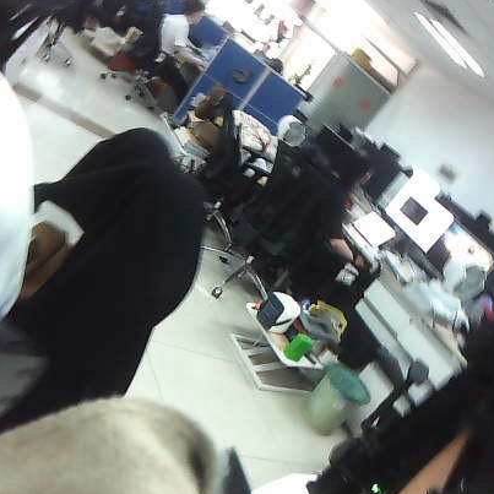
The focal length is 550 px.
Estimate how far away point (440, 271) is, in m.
3.65
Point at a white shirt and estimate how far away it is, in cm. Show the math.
Location: (174, 31)
Edge pixels: (175, 15), (175, 53)
Size in the image = 53 - 15 = 38 px
True size ~ 39.7 cm
Distance = focal length * true size / size in the image = 550 * 39.7 / 38 = 574.6 cm
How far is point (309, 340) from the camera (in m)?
2.88
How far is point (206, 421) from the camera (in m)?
2.41
